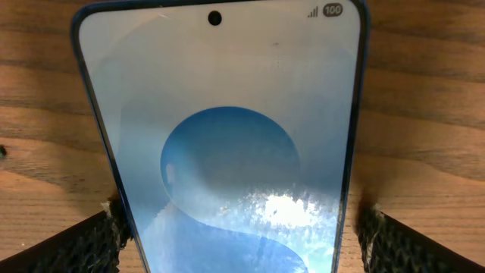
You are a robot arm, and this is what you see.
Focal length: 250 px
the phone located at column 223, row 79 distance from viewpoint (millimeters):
73
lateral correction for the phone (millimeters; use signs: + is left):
5
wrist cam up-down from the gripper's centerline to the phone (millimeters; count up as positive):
55
